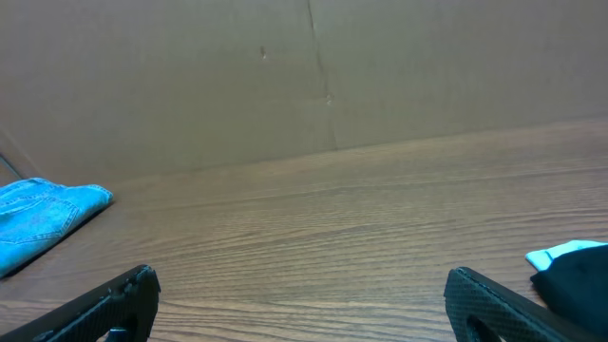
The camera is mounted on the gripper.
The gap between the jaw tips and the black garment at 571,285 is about 259 millimeters.
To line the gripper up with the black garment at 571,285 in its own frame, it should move 209 millimeters right and 109 millimeters down.
